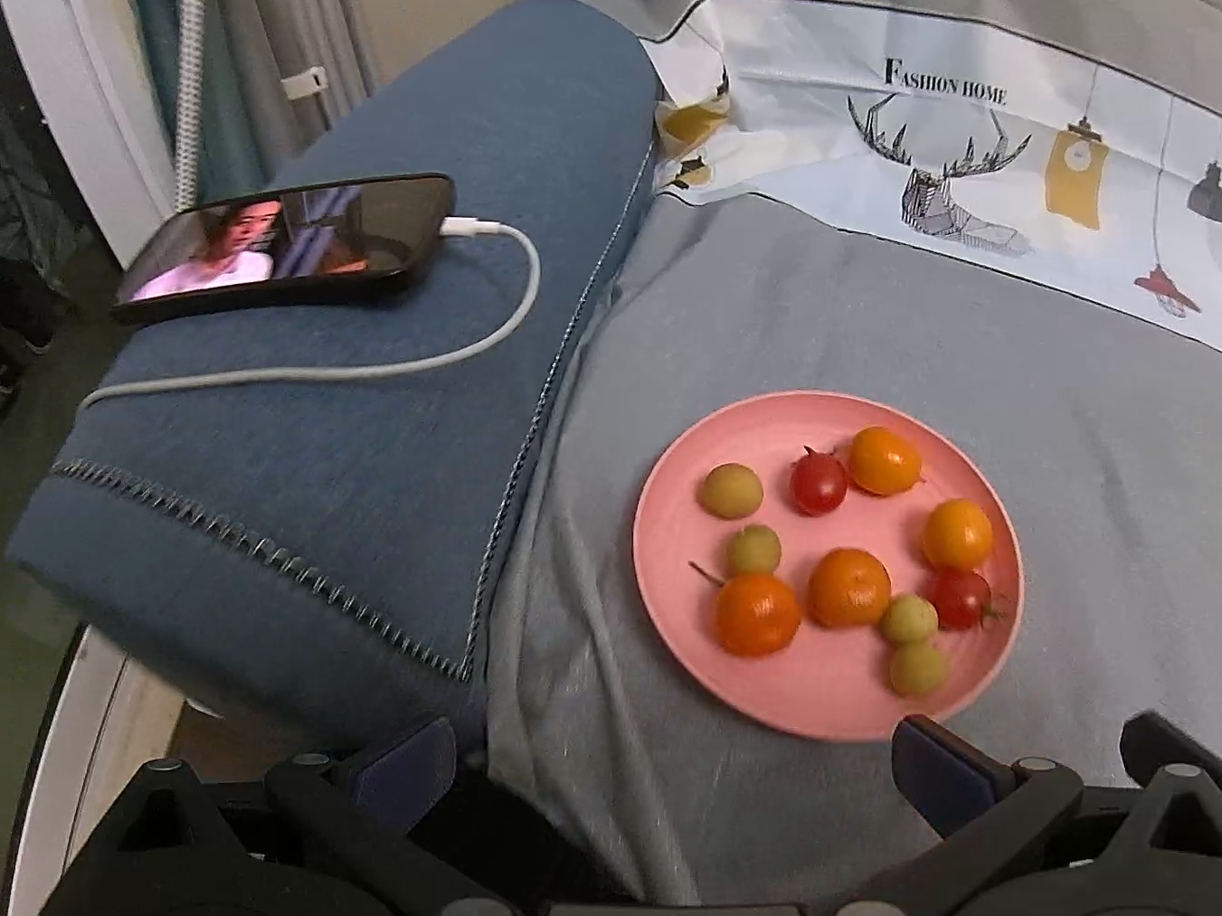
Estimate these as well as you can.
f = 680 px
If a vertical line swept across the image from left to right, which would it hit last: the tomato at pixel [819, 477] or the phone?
the tomato

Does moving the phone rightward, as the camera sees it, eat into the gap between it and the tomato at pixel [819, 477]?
yes

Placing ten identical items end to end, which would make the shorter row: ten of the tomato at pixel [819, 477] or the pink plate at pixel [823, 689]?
the tomato

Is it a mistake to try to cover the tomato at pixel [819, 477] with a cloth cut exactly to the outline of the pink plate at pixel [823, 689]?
no

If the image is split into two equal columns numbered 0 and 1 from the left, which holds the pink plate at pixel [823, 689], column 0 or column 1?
column 1

